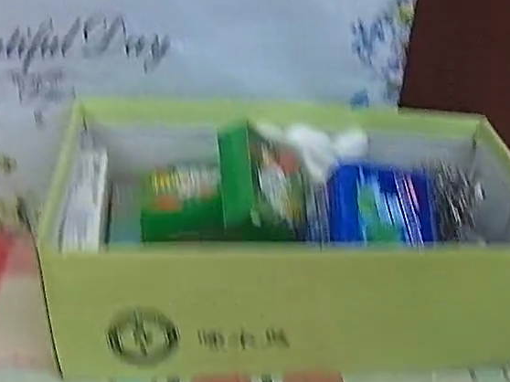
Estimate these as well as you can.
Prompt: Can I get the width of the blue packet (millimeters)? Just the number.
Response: 55

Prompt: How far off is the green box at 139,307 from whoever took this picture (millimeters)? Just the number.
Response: 313

